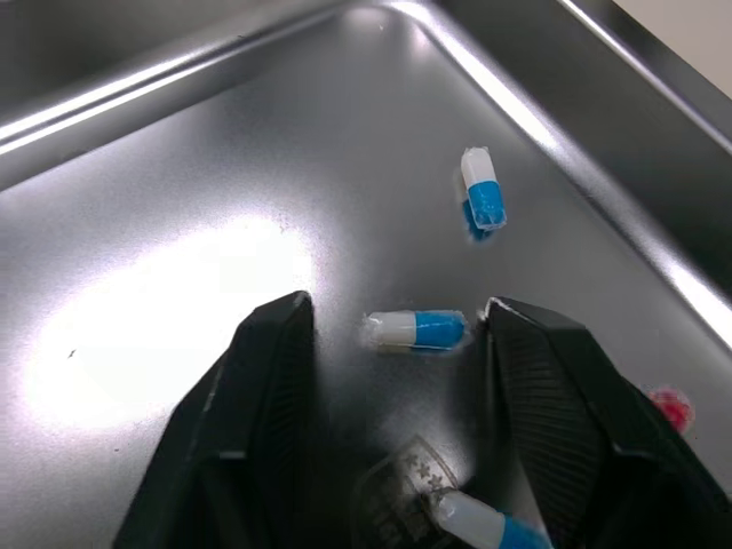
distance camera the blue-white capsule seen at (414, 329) About 9.7 centimeters from the camera.
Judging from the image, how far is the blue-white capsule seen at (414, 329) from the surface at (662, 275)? That's roughly 6.9 centimeters.
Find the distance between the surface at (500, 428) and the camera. It's 9.6 centimeters away.
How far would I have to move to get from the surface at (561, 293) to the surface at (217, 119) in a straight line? 10.1 centimeters
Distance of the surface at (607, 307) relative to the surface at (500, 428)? Just about 4.2 centimeters.
